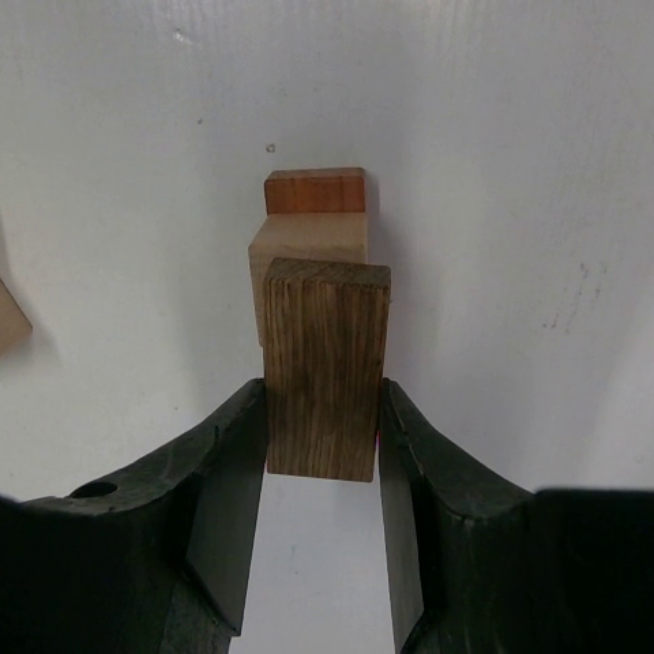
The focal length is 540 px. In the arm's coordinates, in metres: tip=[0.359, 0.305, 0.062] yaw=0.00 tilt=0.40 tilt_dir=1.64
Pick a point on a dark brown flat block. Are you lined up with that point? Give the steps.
Dark brown flat block: pixel (326, 365)
Where the gripper would land: (323, 390)
Gap right in the image ≈ 0.002 m
Gap up in the image ≈ 0.016 m
Image right, in the arm's axes = (cos(yaw), sin(yaw)) = (cos(0.00), sin(0.00)) = (1.000, 0.000)
Image up, in the arm's axes = (-sin(yaw), cos(yaw)) = (0.000, 1.000)
Move = gap right × image right + gap up × image up = 0.002 × (1.000, 0.000) + 0.016 × (0.000, 1.000) = (0.002, 0.016) m
Goal = tip + move = (0.359, 0.305) + (0.002, 0.016) = (0.361, 0.321) m
Distance to move = √(0.002² + 0.016²) = 0.016 m
Lined up (within 0.02 m)? 0.016 < 0.02, so yes
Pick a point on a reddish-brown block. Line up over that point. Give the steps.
Reddish-brown block: pixel (315, 191)
Where the gripper would land: (323, 390)
Gap right in the image ≈ -0.004 m
Gap up in the image ≈ 0.047 m
Image right, in the arm's axes = (cos(yaw), sin(yaw)) = (cos(0.00), sin(0.00)) = (1.000, 0.000)
Image up, in the arm's axes = (-sin(yaw), cos(yaw)) = (0.000, 1.000)
Move = gap right × image right + gap up × image up = -0.004 × (1.000, 0.000) + 0.047 × (0.000, 1.000) = (-0.004, 0.047) m
Goal = tip + move = (0.359, 0.305) + (-0.004, 0.047) = (0.355, 0.352) m
Distance to move = √((-0.004)² + 0.047²) = 0.047 m
Lined up before moving (within 0.02 m)? 0.047 ≥ 0.02, so no
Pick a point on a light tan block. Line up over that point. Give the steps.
Light tan block: pixel (308, 244)
Where the gripper would land: (323, 390)
Gap right in the image ≈ -0.003 m
Gap up in the image ≈ 0.041 m
Image right, in the arm's axes = (cos(yaw), sin(yaw)) = (cos(0.00), sin(0.00)) = (1.000, 0.000)
Image up, in the arm's axes = (-sin(yaw), cos(yaw)) = (0.000, 1.000)
Move = gap right × image right + gap up × image up = -0.003 × (1.000, 0.000) + 0.041 × (0.000, 1.000) = (-0.003, 0.041) m
Goal = tip + move = (0.359, 0.305) + (-0.003, 0.041) = (0.356, 0.346) m
Distance to move = √((-0.003)² + 0.041²) = 0.041 m
Lined up before moving (within 0.02 m)? 0.041 ≥ 0.02, so no
